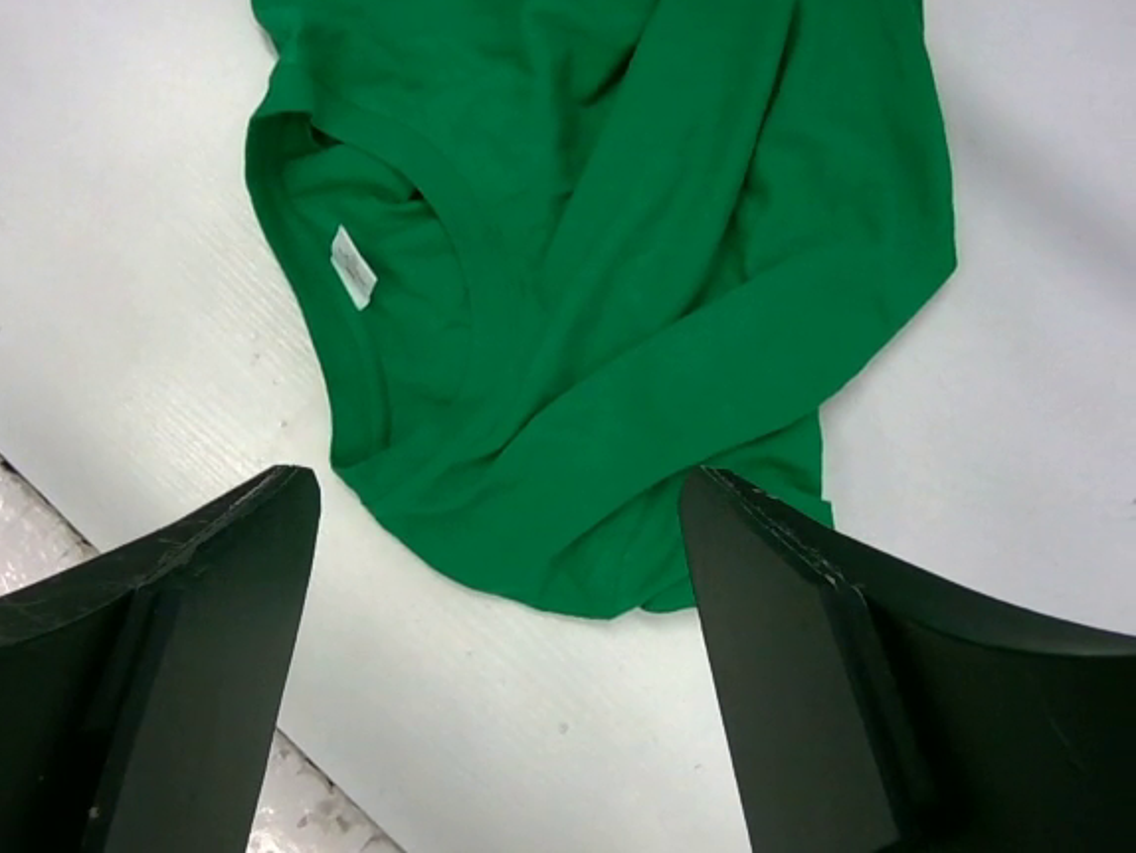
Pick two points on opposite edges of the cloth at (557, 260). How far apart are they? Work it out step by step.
True size ≈ 30.6 cm
Endpoints: (280, 260), (954, 260)
Size in the image = 954 − 280 = 674 px
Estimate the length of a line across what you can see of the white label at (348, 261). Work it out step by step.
True size ≈ 3.2 cm
Endpoints: (334, 235), (369, 297)
Size in the image = √((369 − 334)² + (297 − 235)²) = 71 px
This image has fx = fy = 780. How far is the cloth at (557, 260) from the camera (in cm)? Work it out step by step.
Depth = focal length × true size / size in the image = 780 × 30.6 / 674 = 35.4 cm
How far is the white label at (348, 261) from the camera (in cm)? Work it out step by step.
Depth = focal length × true size / size in the image = 780 × 3.2 / 71 = 35.2 cm
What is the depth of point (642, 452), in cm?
32.9
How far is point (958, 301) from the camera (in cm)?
36.1
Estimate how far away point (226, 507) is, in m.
0.116
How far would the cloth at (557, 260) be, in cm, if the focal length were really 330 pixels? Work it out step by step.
Depth = focal length × true size / size in the image = 330 × 30.6 / 674 = 15.0 cm
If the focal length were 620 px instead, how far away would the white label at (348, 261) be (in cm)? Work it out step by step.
Depth = focal length × true size / size in the image = 620 × 3.2 / 71 = 27.9 cm
